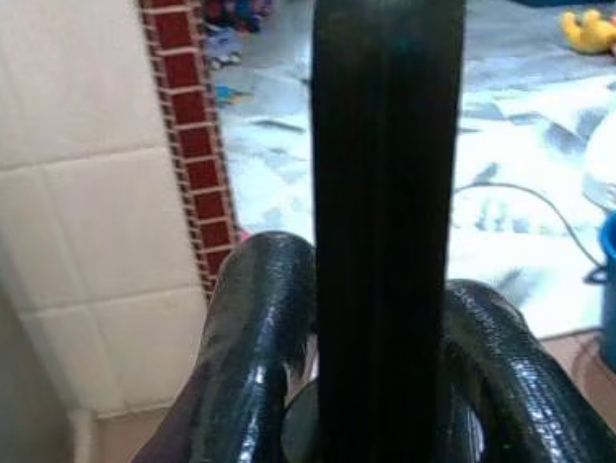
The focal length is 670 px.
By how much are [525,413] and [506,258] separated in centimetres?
145.9

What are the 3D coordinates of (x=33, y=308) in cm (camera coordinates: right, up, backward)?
(-41.2, -11.7, -100.4)

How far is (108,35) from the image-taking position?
824 mm

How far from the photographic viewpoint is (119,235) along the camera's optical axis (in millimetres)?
965

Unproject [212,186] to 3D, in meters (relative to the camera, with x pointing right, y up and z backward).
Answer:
(-0.132, 0.061, -0.942)

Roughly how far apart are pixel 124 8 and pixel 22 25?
0.12 meters

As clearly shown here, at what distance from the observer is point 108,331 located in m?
1.05

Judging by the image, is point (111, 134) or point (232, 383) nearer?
point (232, 383)

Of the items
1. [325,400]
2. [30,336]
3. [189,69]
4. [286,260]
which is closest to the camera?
[325,400]

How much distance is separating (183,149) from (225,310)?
2.791 feet

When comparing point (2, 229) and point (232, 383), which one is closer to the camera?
point (232, 383)

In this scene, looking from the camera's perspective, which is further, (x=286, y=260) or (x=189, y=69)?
(x=189, y=69)

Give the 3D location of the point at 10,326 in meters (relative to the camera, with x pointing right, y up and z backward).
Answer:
(-0.398, -0.128, -0.893)

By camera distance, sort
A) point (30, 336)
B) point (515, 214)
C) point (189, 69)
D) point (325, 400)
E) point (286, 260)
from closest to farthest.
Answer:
point (325, 400) → point (286, 260) → point (189, 69) → point (30, 336) → point (515, 214)

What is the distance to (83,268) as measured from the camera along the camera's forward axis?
98.3 cm

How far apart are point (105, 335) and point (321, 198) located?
3.458 ft

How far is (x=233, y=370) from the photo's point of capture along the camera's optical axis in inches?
2.63

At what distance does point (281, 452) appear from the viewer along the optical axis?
0.06 metres

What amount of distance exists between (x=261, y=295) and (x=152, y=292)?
972 millimetres

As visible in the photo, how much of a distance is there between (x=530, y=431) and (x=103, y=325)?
1.04m

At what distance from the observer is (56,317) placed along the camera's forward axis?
1017mm

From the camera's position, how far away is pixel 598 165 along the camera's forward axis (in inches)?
63.13

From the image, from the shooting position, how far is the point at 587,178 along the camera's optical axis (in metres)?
1.61
